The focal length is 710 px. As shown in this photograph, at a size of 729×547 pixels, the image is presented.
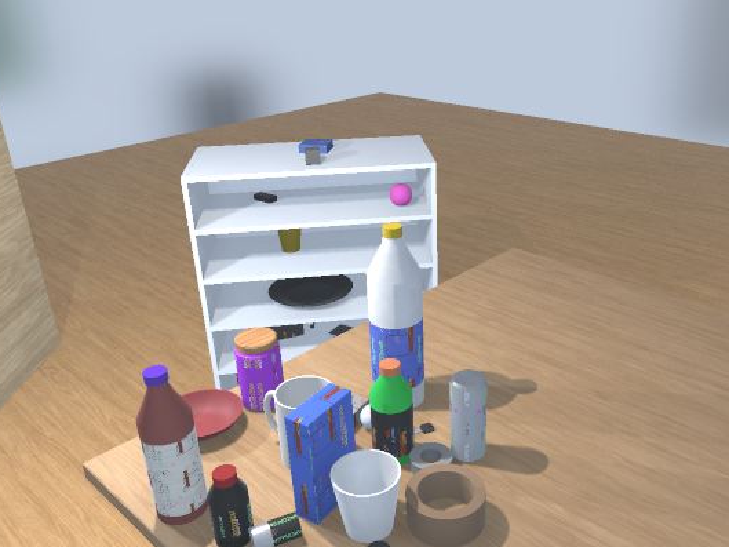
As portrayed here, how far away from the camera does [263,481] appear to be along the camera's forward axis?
1.041 m

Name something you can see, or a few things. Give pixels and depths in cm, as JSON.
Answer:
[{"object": "bottle", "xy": [397, 310], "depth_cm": 109.7}, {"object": "can", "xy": [467, 415], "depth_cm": 100.6}]

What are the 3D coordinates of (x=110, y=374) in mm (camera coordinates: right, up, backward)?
(-862, -346, -2512)

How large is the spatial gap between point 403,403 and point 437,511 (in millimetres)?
169

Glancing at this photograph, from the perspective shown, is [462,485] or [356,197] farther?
[356,197]

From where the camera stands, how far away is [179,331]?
9.068 ft

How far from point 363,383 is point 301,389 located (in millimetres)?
195

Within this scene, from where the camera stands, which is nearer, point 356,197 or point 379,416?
point 379,416

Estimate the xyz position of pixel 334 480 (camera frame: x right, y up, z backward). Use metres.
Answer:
(-0.037, -0.265, -0.914)

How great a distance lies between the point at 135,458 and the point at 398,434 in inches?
16.07

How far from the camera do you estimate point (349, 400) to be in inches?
37.54

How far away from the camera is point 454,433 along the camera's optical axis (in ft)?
3.392

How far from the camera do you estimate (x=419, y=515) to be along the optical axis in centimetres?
89.6

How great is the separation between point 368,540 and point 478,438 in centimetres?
22.2

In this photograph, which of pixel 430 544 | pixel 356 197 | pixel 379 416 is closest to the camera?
pixel 430 544

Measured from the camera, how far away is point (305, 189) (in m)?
2.278

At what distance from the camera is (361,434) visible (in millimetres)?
1124

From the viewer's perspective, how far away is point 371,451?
37.30 inches
